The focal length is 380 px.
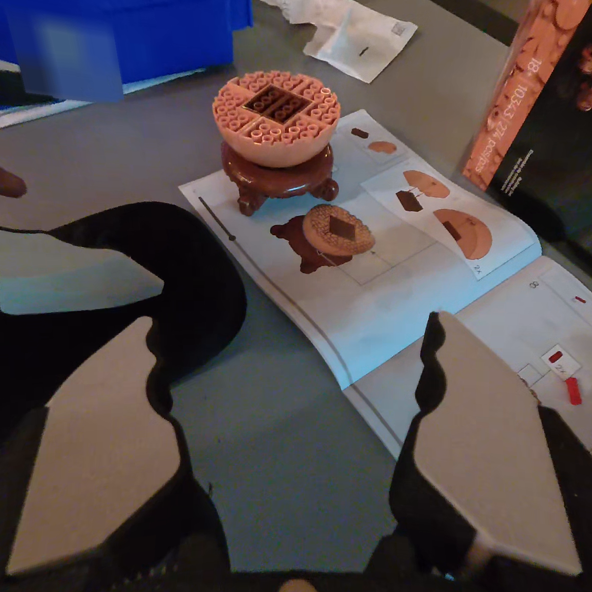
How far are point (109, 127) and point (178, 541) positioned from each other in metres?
0.344

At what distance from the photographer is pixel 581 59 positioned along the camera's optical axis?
21.9cm

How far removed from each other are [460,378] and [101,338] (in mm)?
189

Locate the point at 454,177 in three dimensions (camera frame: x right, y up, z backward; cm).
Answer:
(12.4, 8.8, -31.0)

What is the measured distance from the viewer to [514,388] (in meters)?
0.088

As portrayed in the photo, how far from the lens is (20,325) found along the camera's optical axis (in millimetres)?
210

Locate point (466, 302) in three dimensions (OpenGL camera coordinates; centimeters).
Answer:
(10.8, -0.7, -24.1)

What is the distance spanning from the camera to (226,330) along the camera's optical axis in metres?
0.218

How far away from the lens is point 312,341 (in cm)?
21.2

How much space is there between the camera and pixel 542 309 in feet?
0.787

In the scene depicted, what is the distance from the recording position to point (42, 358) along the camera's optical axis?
19.9 centimetres

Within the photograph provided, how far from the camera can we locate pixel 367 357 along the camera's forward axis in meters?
0.213

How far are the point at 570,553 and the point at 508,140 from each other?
277mm

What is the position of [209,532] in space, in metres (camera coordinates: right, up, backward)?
(-0.040, -0.111, -0.165)

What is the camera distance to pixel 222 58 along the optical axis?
1.208ft
